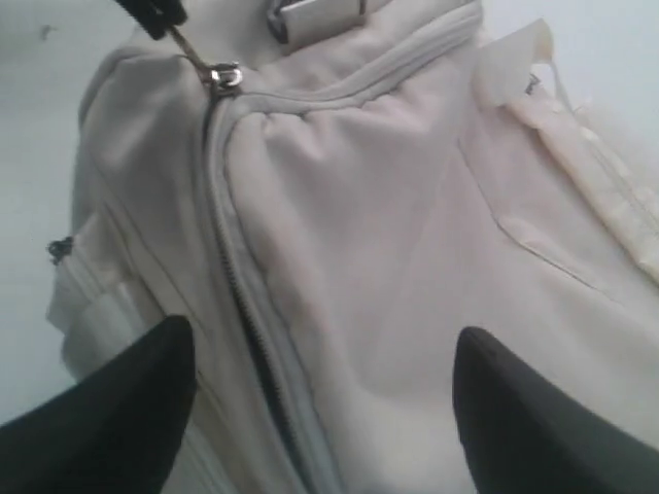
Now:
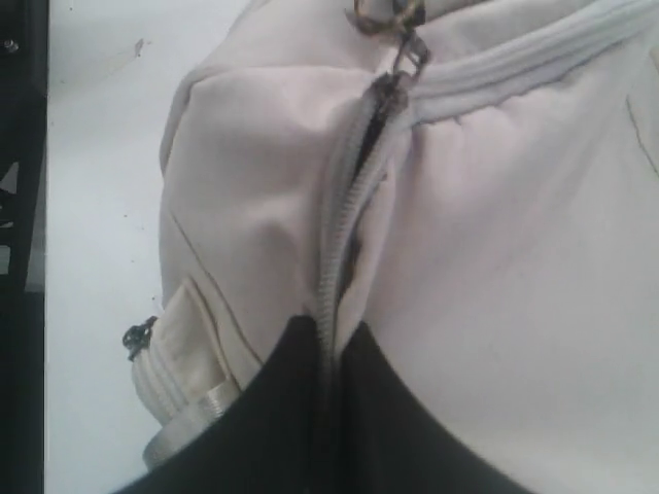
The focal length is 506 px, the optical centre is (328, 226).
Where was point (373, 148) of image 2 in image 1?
[236, 129]
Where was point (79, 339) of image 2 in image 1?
out of view
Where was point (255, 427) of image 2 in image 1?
on the gripper
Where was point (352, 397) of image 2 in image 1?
on the gripper
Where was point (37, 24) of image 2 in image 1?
out of view
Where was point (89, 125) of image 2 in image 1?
out of view
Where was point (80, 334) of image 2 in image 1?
out of view
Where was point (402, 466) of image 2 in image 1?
on the gripper
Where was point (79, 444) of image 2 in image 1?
out of view
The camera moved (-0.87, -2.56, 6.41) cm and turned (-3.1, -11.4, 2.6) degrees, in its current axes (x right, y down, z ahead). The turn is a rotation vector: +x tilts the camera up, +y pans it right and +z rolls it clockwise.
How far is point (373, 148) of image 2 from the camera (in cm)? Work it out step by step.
In image 1: (236, 129)
Lens distortion: small
Without the rotation = (236, 129) rotated by (3.1, 11.4, -2.6) degrees = (332, 104)
Parallax in y = 104 - 148 = -44 px
Pixels from centre = 104 - 226 = -122 px
Depth = (focal length × move down - pixels from centre × move ahead) / parallax = (506 × (-2.56) - (-122) × 6.41) / (-44) = (-1295.36 - (-782.02)) / (-44) = -513.34 / (-44) = 11.7 cm
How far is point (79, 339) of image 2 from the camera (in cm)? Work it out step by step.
In image 1: out of view, so can't triangulate
Depth by eye ≈ 32.1 cm
